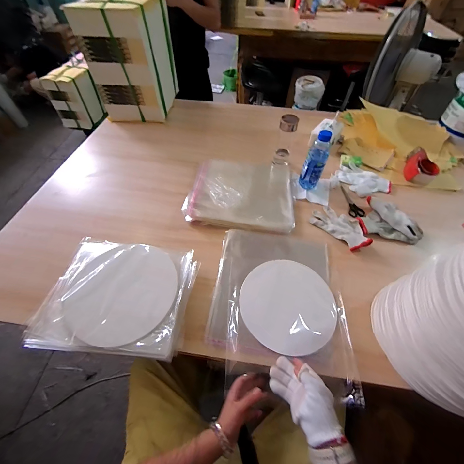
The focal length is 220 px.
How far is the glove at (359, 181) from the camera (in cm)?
84.1
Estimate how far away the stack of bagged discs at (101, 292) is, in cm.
53.5
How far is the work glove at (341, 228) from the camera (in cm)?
71.2
